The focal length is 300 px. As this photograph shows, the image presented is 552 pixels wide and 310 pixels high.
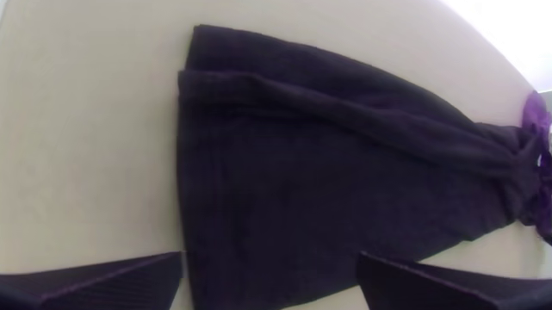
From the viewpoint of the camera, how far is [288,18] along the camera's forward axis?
25.5 cm

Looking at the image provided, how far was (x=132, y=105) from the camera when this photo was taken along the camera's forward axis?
0.631 feet

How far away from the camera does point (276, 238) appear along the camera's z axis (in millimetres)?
222

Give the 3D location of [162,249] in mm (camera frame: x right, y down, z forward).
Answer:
(-81, 66, 192)

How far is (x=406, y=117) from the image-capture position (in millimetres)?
277

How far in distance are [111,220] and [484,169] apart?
45.5 cm

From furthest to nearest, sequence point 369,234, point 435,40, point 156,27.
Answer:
point 435,40 → point 369,234 → point 156,27

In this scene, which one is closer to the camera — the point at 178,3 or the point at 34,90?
the point at 34,90

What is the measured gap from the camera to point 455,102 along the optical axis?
1.192ft

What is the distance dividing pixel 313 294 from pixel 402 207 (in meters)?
0.13

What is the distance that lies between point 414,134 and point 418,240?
117mm

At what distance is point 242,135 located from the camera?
21.7 cm

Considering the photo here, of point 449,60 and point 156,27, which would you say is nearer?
point 156,27

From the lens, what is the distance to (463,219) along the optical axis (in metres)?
0.34

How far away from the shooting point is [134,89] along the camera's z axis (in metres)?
0.19

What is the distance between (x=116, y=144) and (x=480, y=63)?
558mm

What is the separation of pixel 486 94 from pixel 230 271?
0.50 meters

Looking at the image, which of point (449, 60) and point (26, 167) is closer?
point (26, 167)

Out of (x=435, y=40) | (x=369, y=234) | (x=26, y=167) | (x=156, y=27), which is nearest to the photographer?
(x=26, y=167)

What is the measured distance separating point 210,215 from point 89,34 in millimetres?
168

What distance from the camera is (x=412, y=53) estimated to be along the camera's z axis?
1.079 feet

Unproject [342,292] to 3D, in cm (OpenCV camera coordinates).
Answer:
(6.3, 12.8, 25.3)

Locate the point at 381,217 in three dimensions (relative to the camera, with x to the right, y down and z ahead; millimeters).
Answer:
(102, 59, 270)
